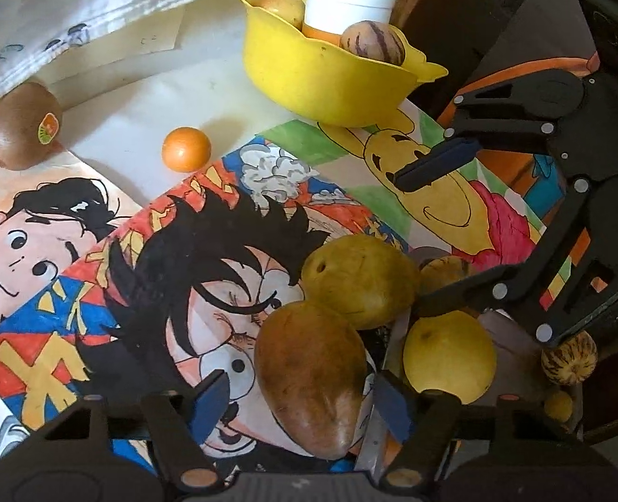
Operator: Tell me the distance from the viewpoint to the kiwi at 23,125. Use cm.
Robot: 16 cm
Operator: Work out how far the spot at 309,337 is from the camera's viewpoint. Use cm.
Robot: 14 cm
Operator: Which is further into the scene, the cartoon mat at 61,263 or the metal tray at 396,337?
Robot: the metal tray
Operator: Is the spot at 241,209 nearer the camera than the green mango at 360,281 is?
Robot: nope
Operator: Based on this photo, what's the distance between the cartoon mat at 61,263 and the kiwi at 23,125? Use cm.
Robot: 10 cm
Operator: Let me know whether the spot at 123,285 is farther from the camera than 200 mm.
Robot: nope
